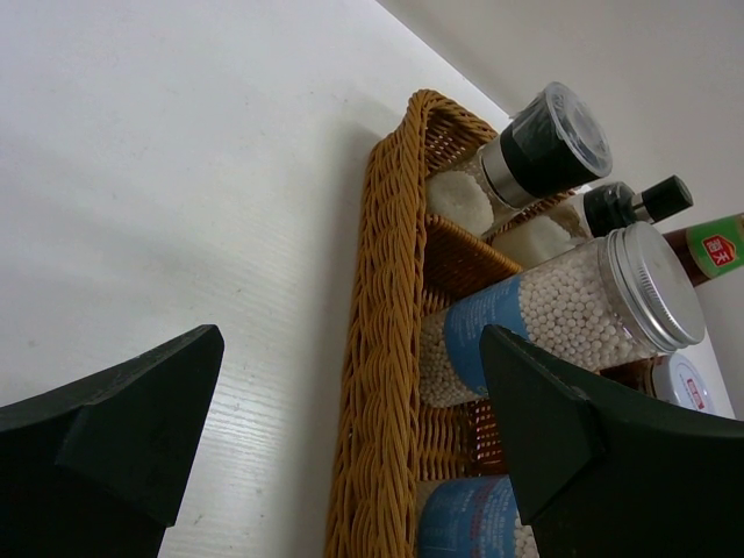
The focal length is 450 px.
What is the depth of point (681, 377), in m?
0.306
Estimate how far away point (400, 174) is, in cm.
28.6
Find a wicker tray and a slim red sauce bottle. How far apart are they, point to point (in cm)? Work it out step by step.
Wicker tray: at (420, 262), depth: about 24.9 cm
Slim red sauce bottle: at (709, 249), depth: about 31.3 cm
Offset across the image: about 21.1 cm
Depth offset = 31.3 - 24.9 = 6.4 cm
Total distance = sqrt(offset across the image^2 + depth offset^2) = sqrt(21.1^2 + 6.4^2) = 22.0 cm
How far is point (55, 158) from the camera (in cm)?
21.1
